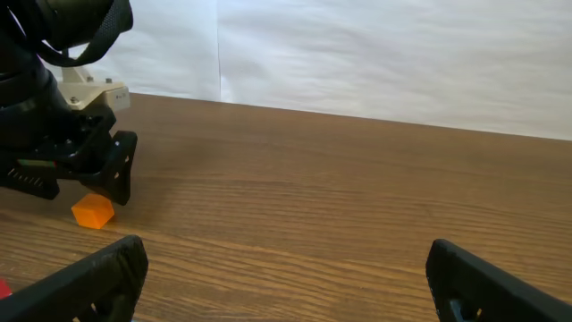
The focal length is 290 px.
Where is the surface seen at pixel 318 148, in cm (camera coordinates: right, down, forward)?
(5.5, -2.7, 49.6)

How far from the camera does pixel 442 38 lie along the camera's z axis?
51.0cm

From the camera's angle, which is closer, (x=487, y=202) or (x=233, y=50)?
(x=487, y=202)

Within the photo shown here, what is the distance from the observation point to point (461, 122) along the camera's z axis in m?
0.59

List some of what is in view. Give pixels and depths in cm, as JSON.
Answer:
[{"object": "orange cube", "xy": [92, 212], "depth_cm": 30.9}, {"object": "white wall", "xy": [375, 54], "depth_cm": 54.0}]

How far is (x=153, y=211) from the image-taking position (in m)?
0.35

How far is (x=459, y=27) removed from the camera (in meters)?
0.50

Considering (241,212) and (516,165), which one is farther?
(516,165)

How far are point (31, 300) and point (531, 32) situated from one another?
0.68m

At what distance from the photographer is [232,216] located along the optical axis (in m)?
0.35

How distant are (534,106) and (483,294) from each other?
2.160ft

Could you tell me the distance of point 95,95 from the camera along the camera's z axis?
0.900 feet

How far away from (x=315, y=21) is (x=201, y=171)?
33.7cm

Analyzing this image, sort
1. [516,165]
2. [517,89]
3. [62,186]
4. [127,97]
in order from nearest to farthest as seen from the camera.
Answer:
[127,97] → [62,186] → [516,165] → [517,89]

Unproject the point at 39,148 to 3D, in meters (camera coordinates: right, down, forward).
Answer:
(-0.197, -0.013, 0.231)

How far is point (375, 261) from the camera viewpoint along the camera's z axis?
30.8 centimetres

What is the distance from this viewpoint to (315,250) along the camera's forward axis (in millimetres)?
314

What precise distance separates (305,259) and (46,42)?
0.29m
